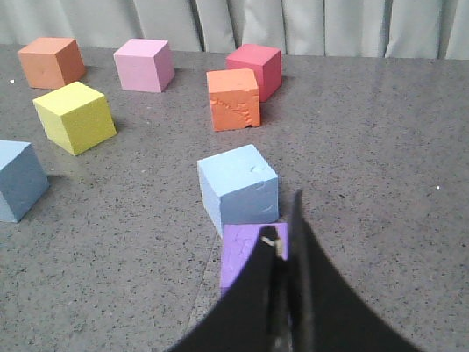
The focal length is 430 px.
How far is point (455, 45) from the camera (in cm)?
72.7
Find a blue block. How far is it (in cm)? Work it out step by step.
Location: (24, 182)
Opposite edges: (24, 142), (24, 214)
Apparent size = 214 - 142 = 72 px
True size ~ 7.5 cm
Depth = focal length * true size / apparent size = 430 * 7.5 / 72 = 44.8 cm
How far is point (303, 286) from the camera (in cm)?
8.3
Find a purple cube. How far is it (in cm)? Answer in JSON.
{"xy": [240, 236], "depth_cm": 34.8}
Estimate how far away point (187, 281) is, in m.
0.385
